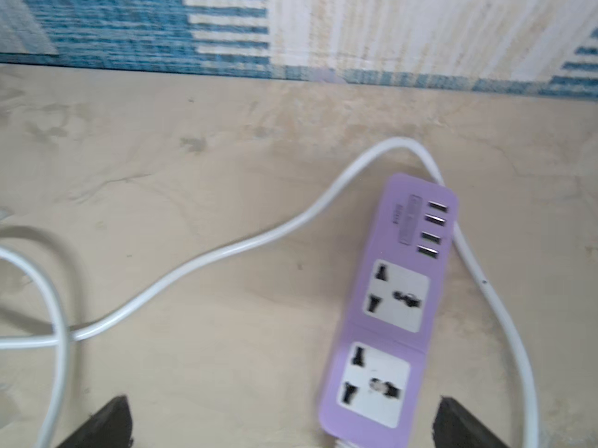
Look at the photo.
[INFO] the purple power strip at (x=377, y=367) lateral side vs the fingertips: right
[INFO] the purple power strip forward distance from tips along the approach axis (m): 0.069
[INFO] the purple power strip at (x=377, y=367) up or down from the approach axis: down
